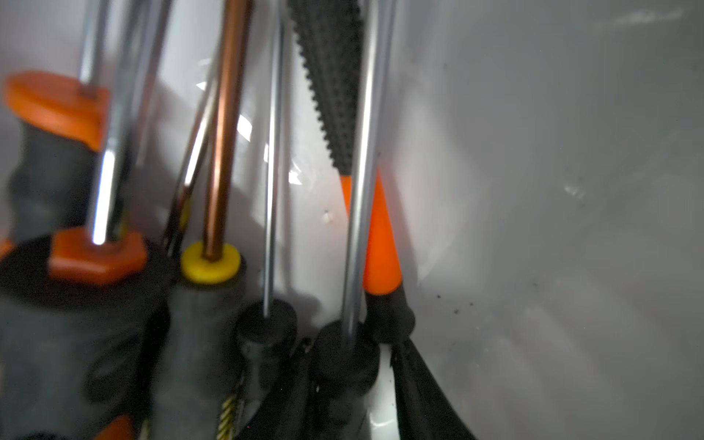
Operator: What distance is pixel x=210, y=121 from the camera at in meters? Just the number.
Robot: 0.066
Operator: How much is the distance from pixel x=526, y=193 to pixel x=333, y=133 in meters? Just the number.
Robot: 0.069
Operator: what is distance of pixel x=213, y=331 to the camera
Measure in meters. Just the number.
Robot: 0.066
